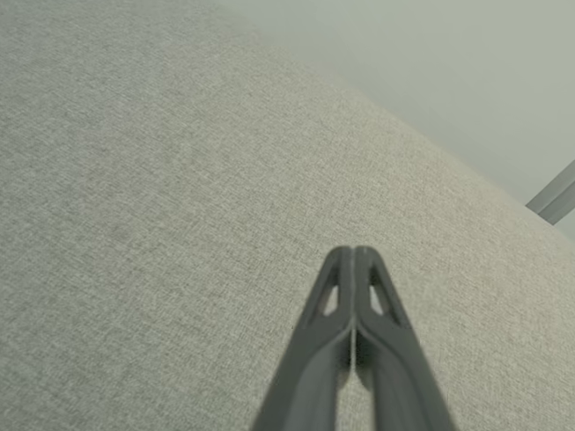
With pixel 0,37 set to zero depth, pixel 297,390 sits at -20 centimetres.
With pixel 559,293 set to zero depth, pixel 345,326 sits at -25 centimetres.
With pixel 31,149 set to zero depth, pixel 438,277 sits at 5 centimetres.
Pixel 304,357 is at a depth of 7 centimetres.
